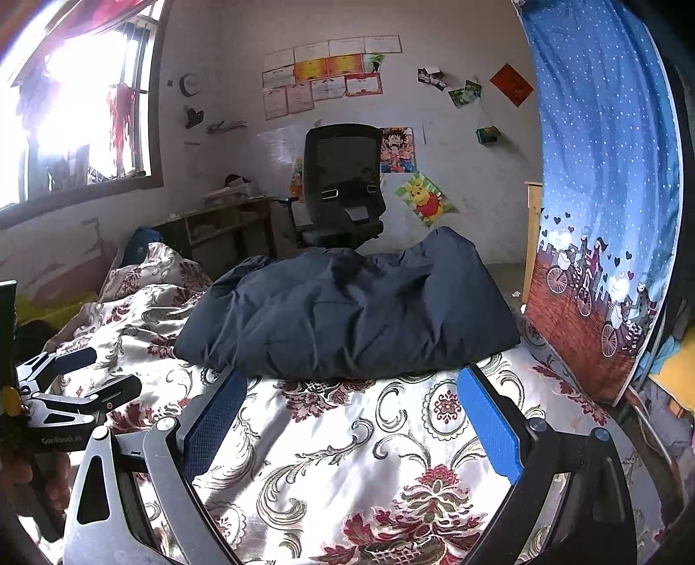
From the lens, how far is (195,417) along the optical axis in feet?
0.242

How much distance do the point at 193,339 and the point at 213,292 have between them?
10.6 centimetres

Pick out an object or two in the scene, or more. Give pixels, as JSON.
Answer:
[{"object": "blue curtain", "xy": [608, 196]}]

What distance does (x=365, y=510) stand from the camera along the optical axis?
0.659 ft

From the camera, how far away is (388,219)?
79.78 inches

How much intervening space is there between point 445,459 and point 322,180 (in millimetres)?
1166

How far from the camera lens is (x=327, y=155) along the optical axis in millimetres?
1088

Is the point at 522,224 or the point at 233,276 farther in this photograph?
the point at 522,224

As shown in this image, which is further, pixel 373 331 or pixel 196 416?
pixel 373 331

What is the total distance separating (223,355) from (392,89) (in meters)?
2.136

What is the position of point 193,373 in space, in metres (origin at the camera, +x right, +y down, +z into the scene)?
(-0.270, 0.138, 0.390)

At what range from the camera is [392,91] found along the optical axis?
5.284 feet

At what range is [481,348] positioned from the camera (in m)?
0.308

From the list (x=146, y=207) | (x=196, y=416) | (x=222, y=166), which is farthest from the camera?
(x=222, y=166)

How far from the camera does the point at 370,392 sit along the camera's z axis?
356mm

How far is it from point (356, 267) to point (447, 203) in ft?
5.761

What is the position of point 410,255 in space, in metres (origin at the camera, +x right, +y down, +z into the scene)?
(0.118, -0.074, 0.512)

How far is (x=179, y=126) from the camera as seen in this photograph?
128.8 centimetres
